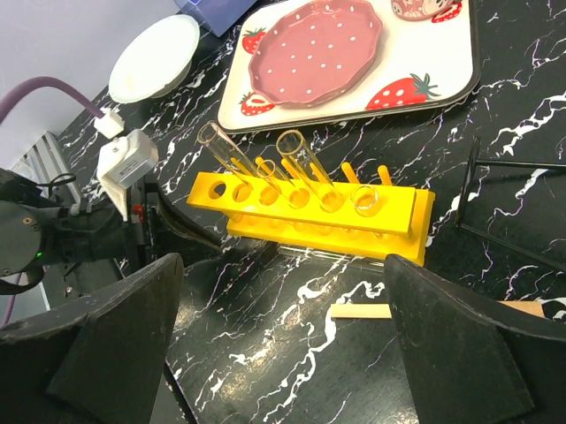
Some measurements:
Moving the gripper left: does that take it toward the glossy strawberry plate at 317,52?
Nope.
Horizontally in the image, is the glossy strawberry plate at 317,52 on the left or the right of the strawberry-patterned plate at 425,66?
left
